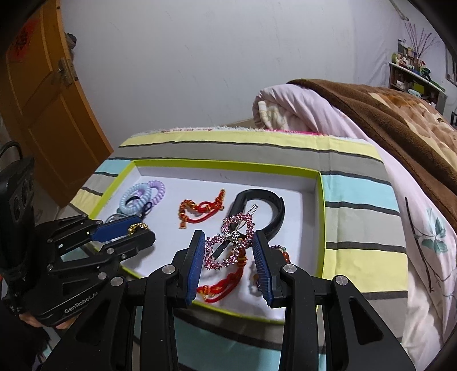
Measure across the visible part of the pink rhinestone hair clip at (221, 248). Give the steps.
Real span ≈ 5.3 cm
Endpoints: (205, 267), (251, 216)
Span in the image = √((251 - 205)² + (267 - 216)²) = 69 px
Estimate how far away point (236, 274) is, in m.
0.142
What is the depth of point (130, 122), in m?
1.096
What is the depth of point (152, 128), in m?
1.173
